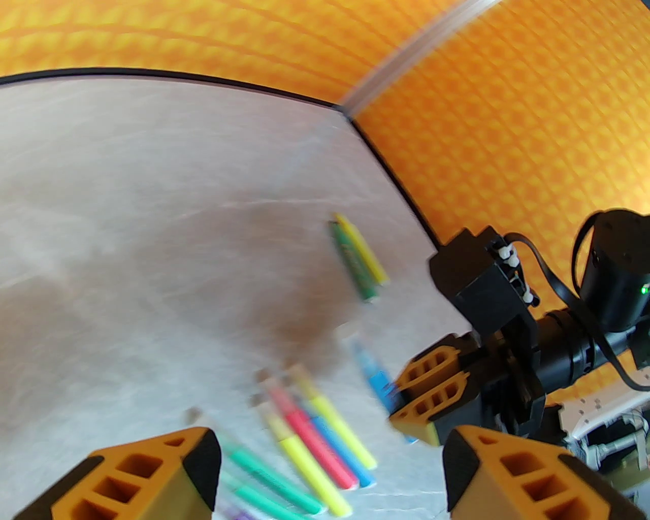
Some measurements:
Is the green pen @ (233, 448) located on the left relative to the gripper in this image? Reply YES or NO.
YES
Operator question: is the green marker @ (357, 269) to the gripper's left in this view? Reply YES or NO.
NO
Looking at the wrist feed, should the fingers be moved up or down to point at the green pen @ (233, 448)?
down
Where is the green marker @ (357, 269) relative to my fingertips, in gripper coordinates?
right: 6.3 cm / down: 11.4 cm / forward: 32.9 cm
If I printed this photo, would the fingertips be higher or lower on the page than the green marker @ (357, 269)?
lower
